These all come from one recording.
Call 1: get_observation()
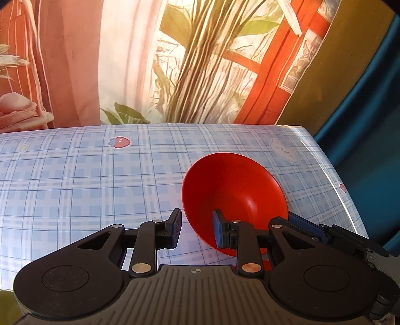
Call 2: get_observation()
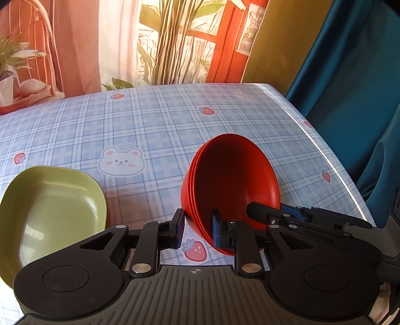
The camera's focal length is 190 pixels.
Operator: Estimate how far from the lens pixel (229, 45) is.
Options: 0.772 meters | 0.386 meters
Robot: 0.386 meters
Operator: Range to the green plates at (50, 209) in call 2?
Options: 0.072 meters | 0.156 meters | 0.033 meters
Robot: 0.156 meters
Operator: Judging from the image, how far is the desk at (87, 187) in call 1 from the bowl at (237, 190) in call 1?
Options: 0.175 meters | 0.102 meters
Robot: 0.175 meters
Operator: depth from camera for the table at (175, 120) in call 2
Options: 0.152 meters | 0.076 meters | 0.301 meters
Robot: 0.301 meters
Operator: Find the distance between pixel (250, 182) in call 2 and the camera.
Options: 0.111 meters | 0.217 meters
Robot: 0.217 meters
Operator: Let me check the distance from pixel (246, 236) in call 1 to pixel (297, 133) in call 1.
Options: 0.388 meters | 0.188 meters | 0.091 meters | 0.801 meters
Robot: 0.388 meters
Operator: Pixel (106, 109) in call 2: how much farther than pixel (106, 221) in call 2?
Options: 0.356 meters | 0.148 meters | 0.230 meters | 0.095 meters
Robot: 0.148 meters
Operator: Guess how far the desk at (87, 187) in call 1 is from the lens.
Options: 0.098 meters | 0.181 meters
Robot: 0.181 meters
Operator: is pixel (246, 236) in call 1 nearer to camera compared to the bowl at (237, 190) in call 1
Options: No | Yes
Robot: Yes
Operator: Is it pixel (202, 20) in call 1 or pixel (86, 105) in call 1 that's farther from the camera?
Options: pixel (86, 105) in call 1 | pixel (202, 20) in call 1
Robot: pixel (86, 105) in call 1
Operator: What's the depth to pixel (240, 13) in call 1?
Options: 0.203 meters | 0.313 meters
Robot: 0.203 meters
